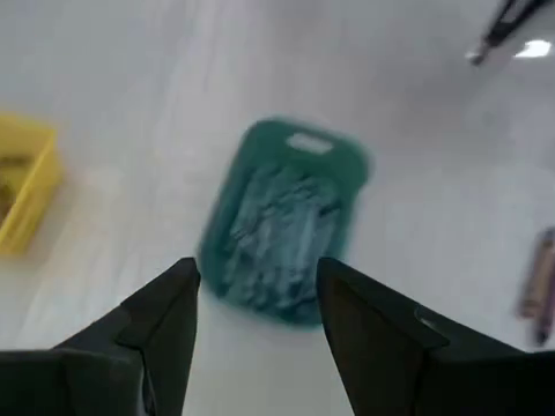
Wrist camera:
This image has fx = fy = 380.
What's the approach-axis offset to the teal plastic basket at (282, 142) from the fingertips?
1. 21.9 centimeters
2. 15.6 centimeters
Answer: 1
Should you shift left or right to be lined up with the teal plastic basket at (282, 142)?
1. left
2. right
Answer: 2
